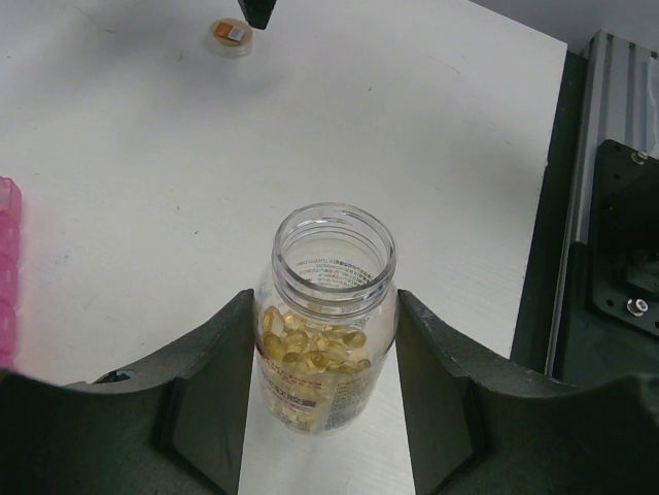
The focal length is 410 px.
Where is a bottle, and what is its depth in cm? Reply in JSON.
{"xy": [325, 299], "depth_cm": 11.6}
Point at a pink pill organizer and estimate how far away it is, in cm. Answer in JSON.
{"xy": [10, 195], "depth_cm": 24.8}
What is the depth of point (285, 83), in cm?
36.5
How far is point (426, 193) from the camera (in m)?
0.34
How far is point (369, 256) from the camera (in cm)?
13.4
